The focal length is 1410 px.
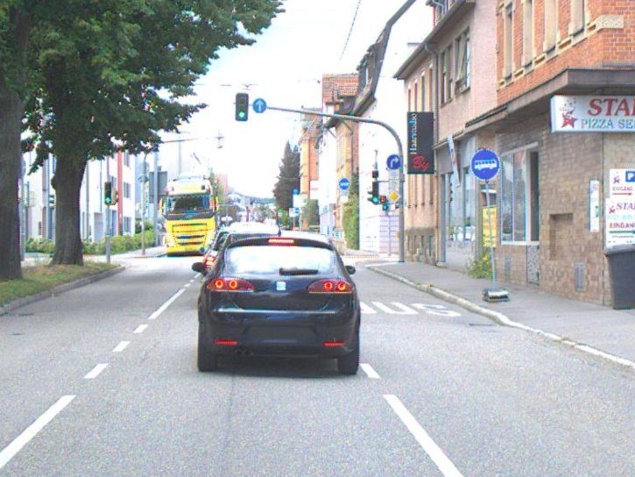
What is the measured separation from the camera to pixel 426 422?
442 inches

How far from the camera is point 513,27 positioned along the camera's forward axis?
3502cm

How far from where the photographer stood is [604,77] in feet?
80.8

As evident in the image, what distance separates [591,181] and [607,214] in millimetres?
1248

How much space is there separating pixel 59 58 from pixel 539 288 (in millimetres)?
15296

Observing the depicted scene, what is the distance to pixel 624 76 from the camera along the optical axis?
24647mm

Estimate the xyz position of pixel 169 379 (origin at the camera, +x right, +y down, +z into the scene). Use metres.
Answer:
(-1.48, 1.34, 14.17)

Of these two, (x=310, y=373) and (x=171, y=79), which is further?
(x=171, y=79)

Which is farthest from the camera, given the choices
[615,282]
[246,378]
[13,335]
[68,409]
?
[615,282]

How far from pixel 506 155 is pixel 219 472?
88.9ft

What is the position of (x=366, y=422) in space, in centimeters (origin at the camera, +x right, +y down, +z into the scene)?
(39, 139, 1133)

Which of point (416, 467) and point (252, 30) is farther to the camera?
point (252, 30)

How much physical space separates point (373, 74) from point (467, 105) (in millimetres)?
32790

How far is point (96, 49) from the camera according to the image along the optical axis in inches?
1534

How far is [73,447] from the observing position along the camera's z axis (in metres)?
9.69

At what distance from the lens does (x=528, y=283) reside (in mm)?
32365

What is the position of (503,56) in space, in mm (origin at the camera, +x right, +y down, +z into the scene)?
(4677, -4375, 35697)

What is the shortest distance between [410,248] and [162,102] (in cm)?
1538

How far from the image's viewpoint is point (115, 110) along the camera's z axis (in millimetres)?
42280

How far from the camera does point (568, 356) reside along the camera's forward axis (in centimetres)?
1785

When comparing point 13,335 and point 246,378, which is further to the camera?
point 13,335

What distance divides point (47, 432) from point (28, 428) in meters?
0.42

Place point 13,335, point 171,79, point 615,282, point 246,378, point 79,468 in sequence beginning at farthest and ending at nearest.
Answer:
point 171,79, point 615,282, point 13,335, point 246,378, point 79,468
